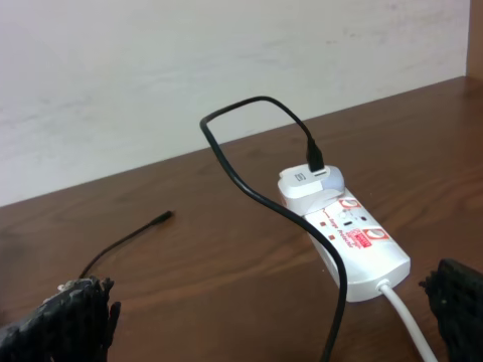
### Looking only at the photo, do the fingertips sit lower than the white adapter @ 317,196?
Yes.

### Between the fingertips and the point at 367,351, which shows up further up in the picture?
In the picture, the fingertips appear further up.

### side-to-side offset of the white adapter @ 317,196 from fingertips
About 61mm right.

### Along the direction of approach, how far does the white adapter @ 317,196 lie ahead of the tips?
Looks like 234mm.

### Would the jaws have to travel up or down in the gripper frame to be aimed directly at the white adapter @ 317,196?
Move down.

